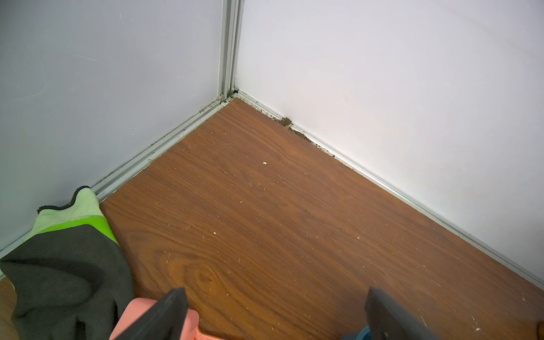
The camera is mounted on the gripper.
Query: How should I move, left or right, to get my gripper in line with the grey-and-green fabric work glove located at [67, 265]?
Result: Left.
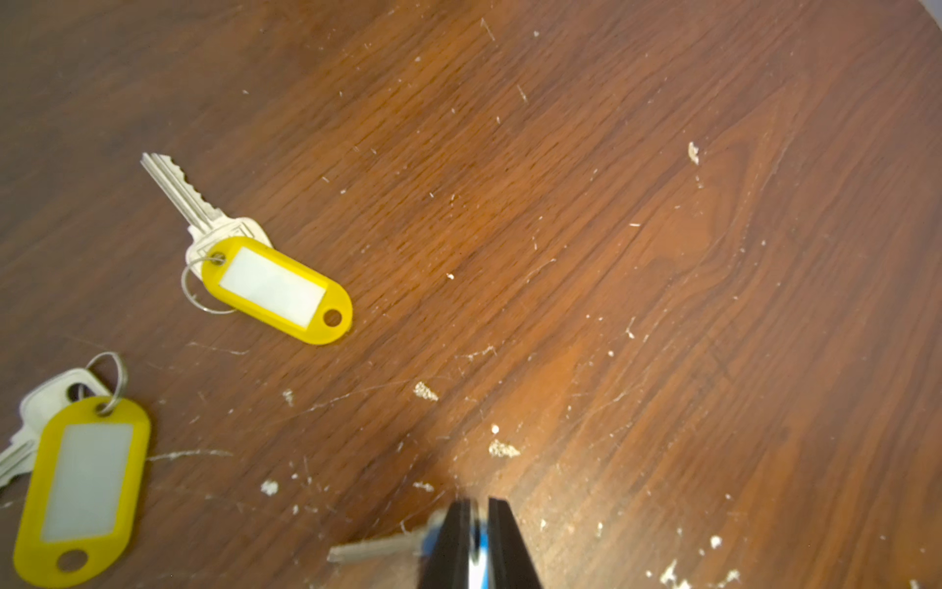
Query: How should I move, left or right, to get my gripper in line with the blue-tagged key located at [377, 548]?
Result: Left.
